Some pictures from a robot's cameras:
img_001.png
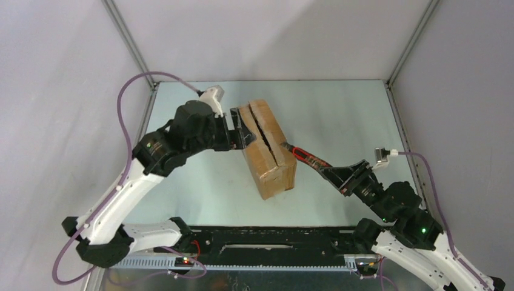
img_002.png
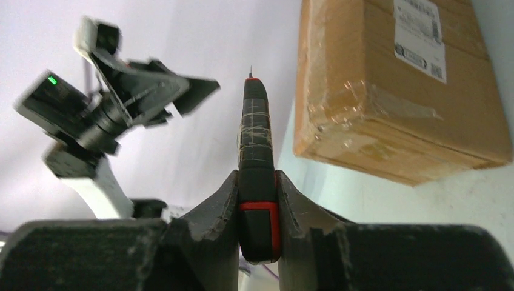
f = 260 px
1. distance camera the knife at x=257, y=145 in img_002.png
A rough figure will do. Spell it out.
fourteen centimetres
